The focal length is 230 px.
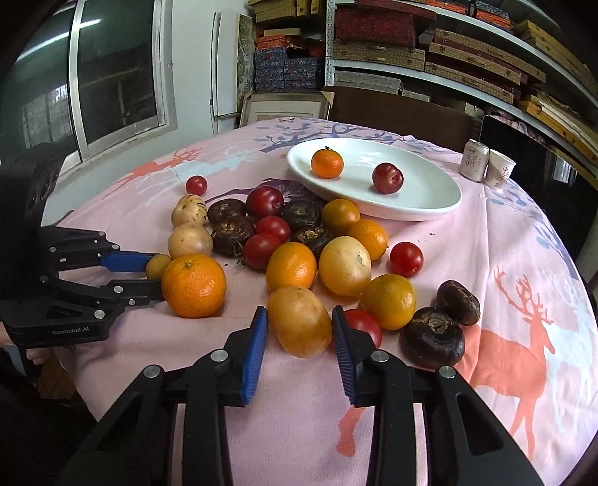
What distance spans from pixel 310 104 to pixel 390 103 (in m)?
0.472

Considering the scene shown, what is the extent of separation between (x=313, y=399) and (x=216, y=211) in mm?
195

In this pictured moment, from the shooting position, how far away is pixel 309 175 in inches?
12.10

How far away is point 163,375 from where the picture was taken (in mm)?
63

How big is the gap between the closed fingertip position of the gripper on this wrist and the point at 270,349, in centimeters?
2.9

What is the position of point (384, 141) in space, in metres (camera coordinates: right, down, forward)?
(0.222, -0.302, 0.531)

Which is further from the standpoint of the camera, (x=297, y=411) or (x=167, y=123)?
(x=167, y=123)

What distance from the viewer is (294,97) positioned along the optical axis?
3.925 ft

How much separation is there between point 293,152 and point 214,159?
17.2cm

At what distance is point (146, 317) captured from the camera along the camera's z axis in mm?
132

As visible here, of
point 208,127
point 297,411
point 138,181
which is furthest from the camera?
point 208,127

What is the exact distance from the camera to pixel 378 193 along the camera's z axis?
0.283 metres

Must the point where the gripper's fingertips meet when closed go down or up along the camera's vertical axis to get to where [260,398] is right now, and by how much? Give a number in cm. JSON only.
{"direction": "down", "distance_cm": 4.1}

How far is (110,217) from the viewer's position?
0.784ft

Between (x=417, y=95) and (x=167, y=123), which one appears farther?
(x=167, y=123)

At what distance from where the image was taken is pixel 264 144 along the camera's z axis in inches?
18.09

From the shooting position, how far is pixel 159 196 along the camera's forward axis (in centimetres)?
28.0

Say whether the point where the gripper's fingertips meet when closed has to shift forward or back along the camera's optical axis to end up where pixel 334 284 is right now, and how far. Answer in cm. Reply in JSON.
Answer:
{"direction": "forward", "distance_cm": 2.5}

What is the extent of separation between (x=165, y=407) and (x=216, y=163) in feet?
1.297

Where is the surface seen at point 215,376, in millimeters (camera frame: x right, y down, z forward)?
(-29, 41, 65)

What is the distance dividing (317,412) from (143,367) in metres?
0.109

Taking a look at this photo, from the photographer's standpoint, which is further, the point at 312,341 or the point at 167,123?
the point at 167,123

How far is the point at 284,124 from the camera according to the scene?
0.647 m

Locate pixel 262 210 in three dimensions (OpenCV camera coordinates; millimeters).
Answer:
(-37, -43, 220)

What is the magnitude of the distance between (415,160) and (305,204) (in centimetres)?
26.1

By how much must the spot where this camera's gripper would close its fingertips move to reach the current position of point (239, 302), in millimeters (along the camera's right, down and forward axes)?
(-45, -2, 32)

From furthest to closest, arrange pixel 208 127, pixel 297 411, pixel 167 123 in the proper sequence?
pixel 208 127
pixel 167 123
pixel 297 411
